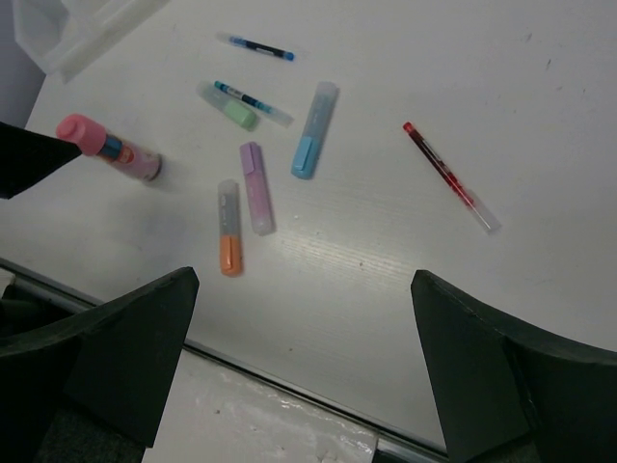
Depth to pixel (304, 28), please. 0.490 m
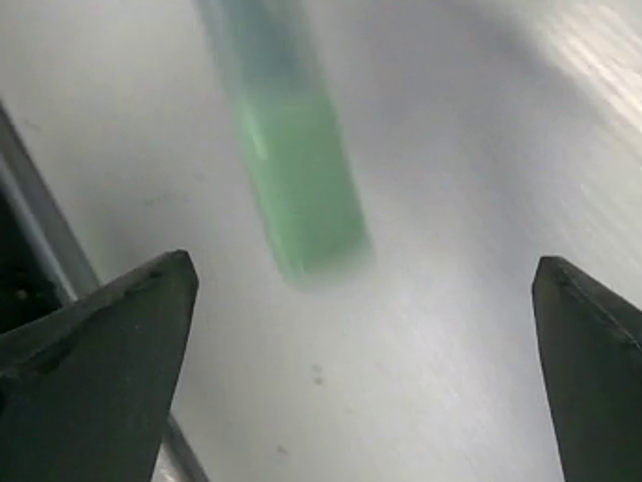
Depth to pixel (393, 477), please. 0.313 m
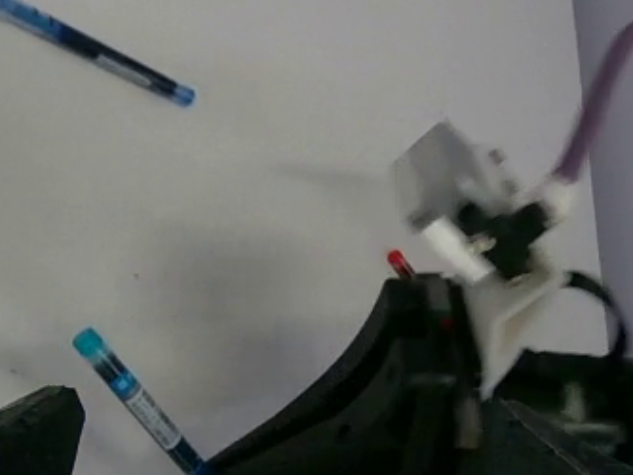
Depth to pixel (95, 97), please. 0.367 m
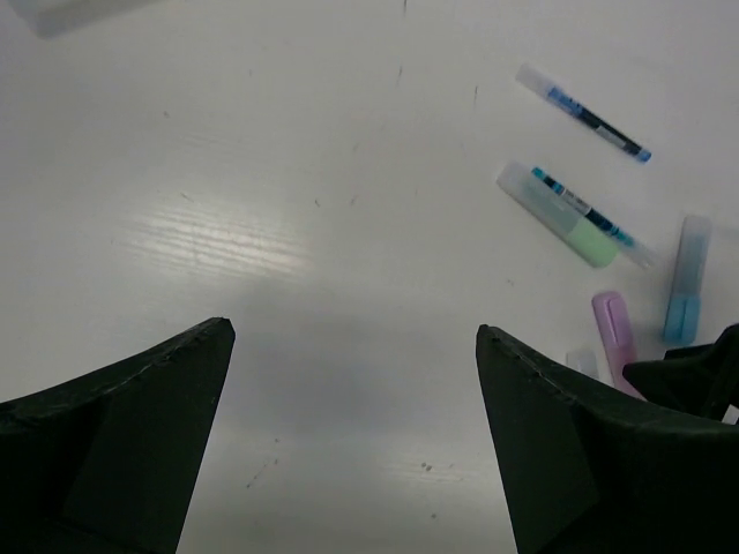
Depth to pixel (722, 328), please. 0.421 m
